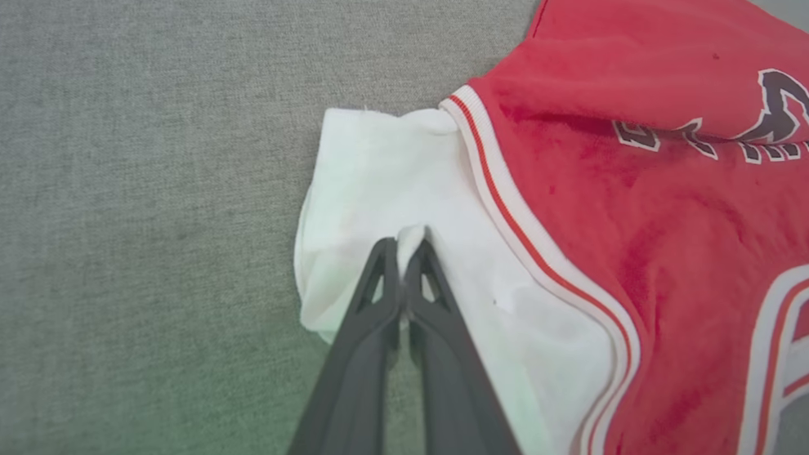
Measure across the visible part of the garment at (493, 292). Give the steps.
Real size ~ 11.6 cm
Edges: (313, 181), (611, 366)
Size in pixels = sqrt((611 - 313)**2 + (366 - 181)**2) = 351 px
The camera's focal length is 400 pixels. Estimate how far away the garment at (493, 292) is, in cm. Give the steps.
Depth = focal length * real size / size in pixels = 400 * 11.6 / 351 = 13.2 cm
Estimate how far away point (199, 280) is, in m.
0.126
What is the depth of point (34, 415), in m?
0.105
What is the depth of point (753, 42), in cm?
22.9
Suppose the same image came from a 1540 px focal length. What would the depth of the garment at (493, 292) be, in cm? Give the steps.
Depth = focal length * real size / size in pixels = 1540 * 11.6 / 351 = 50.9 cm
